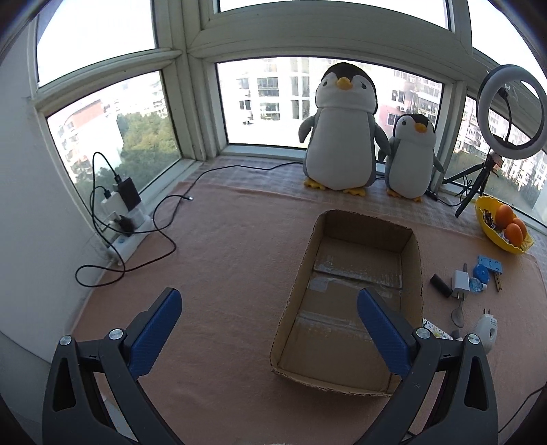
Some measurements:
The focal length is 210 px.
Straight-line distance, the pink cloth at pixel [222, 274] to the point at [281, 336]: 15.5 centimeters.
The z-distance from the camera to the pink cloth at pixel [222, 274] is 33.8 centimeters.
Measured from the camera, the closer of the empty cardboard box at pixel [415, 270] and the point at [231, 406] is the point at [231, 406].
